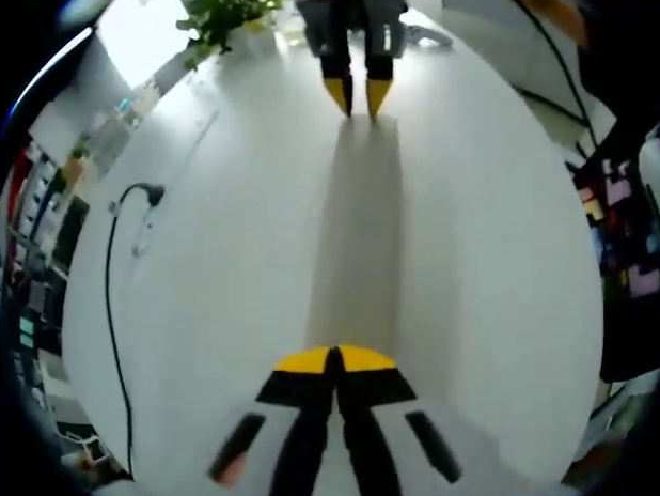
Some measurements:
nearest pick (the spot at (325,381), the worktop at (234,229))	the spot at (325,381)
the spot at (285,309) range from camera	166 mm
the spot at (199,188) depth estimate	246 mm
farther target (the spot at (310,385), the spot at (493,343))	the spot at (493,343)
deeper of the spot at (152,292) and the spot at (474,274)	the spot at (152,292)
